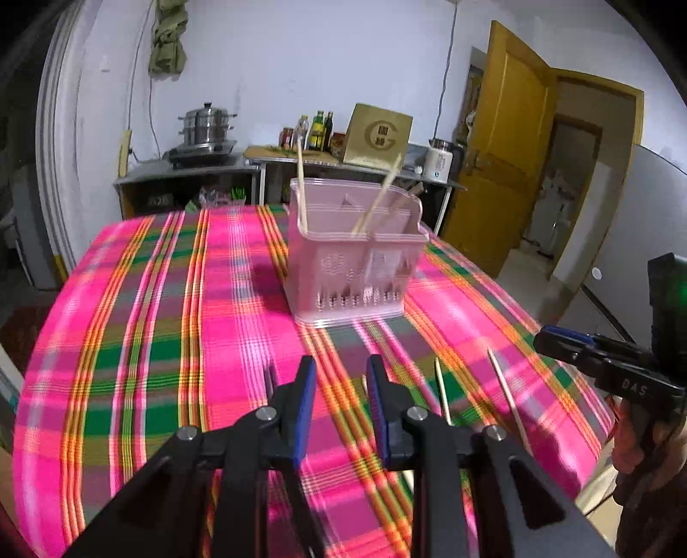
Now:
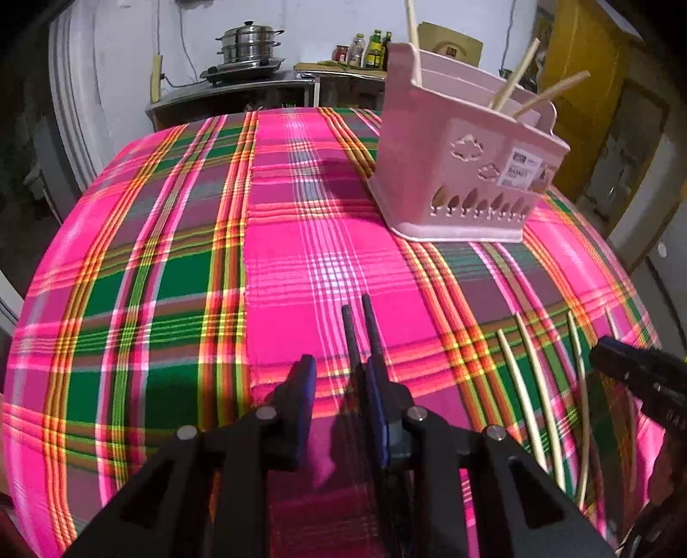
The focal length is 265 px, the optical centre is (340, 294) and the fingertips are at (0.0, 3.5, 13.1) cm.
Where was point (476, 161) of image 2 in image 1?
[341, 269]
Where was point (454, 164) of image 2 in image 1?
[325, 274]
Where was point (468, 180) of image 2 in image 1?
[340, 281]
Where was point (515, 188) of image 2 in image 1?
[380, 279]
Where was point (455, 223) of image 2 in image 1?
[340, 309]
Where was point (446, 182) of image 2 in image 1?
[324, 285]
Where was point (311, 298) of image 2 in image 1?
[241, 366]
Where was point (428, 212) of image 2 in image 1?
[315, 306]
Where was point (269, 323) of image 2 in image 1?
[217, 381]
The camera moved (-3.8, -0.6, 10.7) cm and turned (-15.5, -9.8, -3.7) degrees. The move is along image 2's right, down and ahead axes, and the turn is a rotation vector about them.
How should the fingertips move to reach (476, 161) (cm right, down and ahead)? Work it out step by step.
In image 1: (341, 269)
Lens distortion: too large to triangulate
Depth by eye ≈ 14.0 cm
Right of the camera ≈ 8.9 cm
Down from the camera ≈ -8.7 cm
From the fingertips = (right, down, depth) - fingertips = (8.9, -8.7, 14.0) - (0.0, 3.5, 13.1) = (8.9, -12.2, 0.9) cm
Between the fingers? no
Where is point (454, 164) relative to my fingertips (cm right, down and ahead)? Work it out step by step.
In image 1: (325, 274)
Lens distortion: too large to triangulate
Depth by eye ≈ 14.2 cm
Right of the camera ≈ 7.3 cm
Down from the camera ≈ -8.3 cm
From the fingertips = (right, down, depth) - fingertips = (7.3, -8.3, 14.2) - (0.0, 3.5, 13.1) = (7.3, -11.8, 1.1) cm
Between the fingers? no
